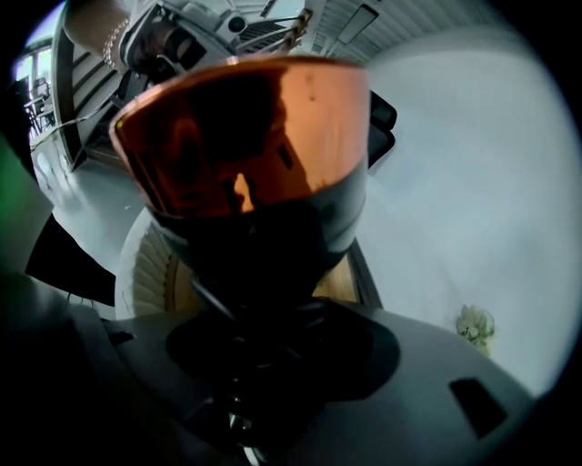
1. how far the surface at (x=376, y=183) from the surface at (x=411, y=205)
around 30.8 centimetres
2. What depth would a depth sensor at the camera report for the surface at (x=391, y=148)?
around 74.3 centimetres
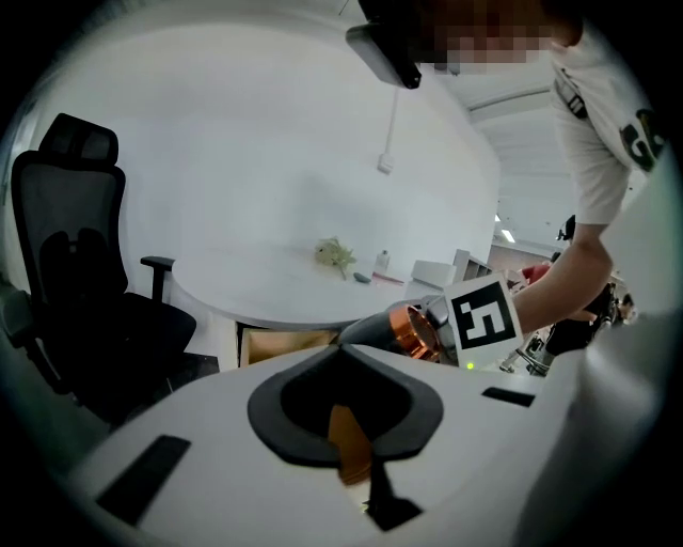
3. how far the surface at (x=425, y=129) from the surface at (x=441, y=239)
around 84.2 centimetres
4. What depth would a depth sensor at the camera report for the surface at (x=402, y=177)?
around 88.0 centimetres
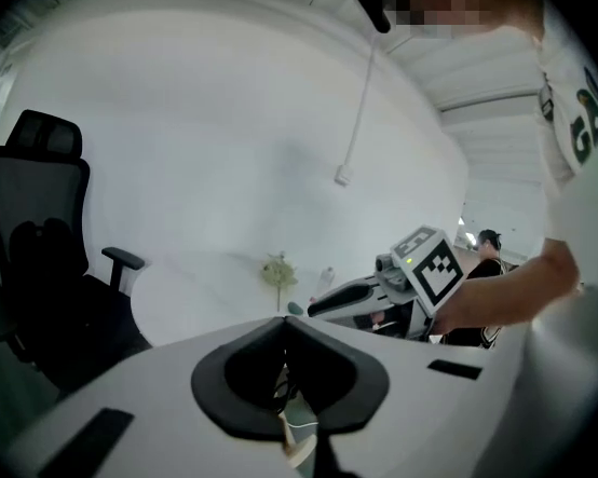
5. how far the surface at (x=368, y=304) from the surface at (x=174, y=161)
around 88.0 centimetres
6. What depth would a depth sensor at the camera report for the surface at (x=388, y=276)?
around 18.2 centimetres
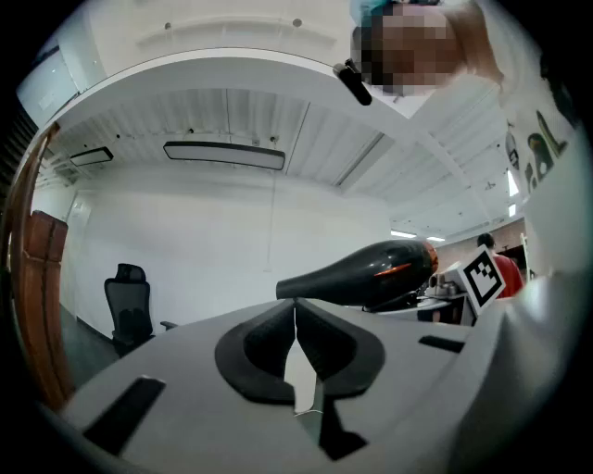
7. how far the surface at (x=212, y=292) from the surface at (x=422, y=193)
around 349.3 centimetres
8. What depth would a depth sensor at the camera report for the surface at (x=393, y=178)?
around 178.1 centimetres
